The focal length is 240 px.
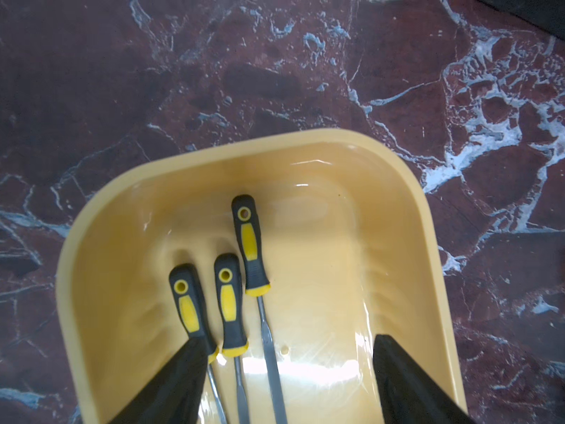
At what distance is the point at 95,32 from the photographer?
0.16 m

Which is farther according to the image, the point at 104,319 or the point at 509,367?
the point at 509,367

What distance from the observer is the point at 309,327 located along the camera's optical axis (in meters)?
0.17

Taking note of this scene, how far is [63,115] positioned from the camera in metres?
0.16

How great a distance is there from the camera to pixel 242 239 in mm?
150

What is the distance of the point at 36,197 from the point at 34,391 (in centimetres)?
11.7

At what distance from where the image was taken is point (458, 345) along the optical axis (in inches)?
7.31

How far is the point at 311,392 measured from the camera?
0.17 m

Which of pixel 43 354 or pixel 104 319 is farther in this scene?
pixel 43 354

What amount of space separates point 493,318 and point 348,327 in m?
0.13

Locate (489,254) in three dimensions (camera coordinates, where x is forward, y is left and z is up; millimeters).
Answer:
(187, -168, -33)

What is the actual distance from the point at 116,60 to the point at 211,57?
0.200 feet

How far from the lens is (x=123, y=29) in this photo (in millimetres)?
158

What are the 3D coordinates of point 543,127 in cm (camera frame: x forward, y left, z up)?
(19.0, -21.7, 6.6)

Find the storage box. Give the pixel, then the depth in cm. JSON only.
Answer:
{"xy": [318, 143], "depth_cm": 10.6}

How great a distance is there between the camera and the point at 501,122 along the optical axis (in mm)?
186

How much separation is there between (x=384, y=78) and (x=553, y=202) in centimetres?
17.5

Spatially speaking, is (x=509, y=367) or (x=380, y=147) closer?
(x=380, y=147)
